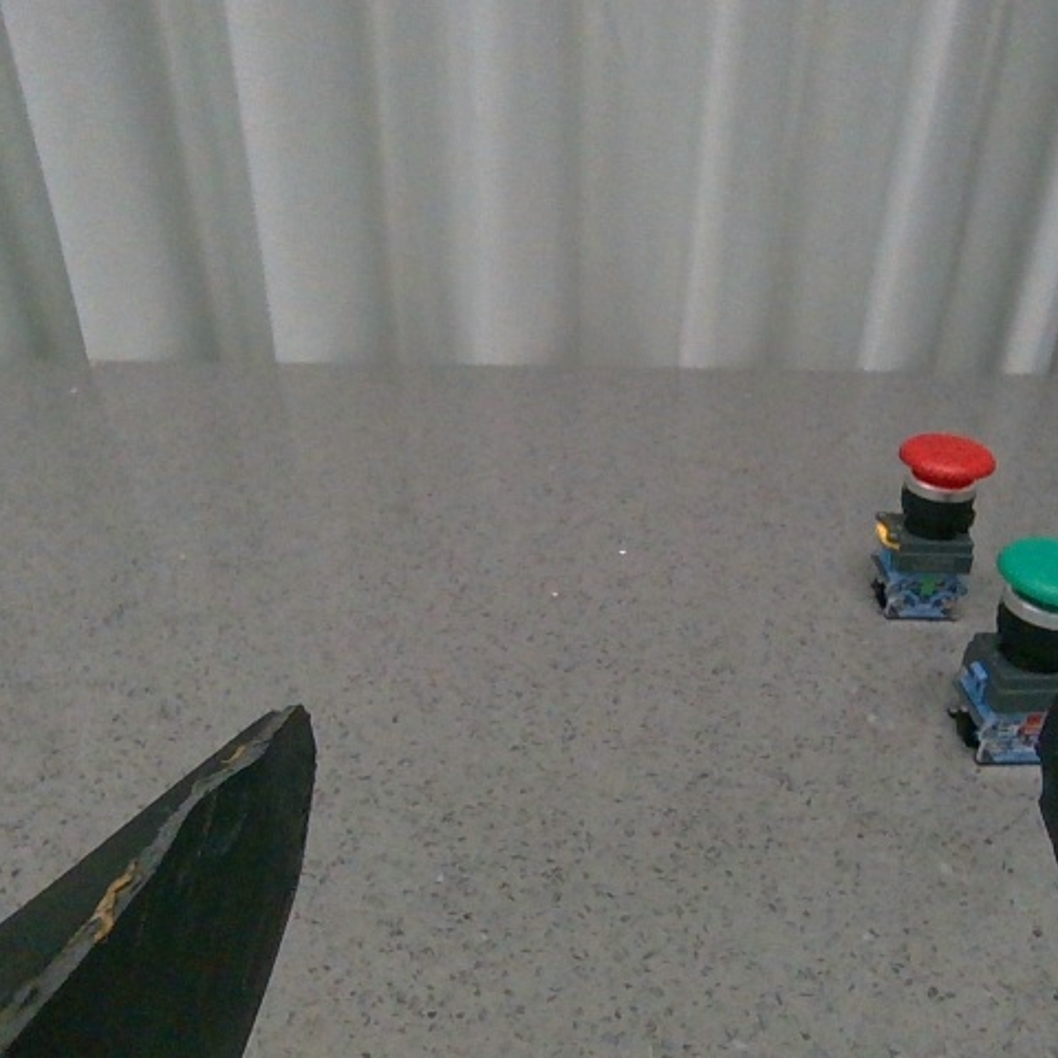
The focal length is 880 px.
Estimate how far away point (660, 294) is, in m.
0.665
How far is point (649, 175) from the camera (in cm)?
63.0
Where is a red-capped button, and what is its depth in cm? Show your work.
Position in the image: (946, 461)
Edges: (907, 462), (995, 462)
Span in pixels = 995 - 907 = 88 px
Physical span ≈ 3.5 cm
Depth = focal length × physical span / span in pixels = 880 × 3.5 / 88 = 35.0 cm
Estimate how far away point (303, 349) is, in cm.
67.7
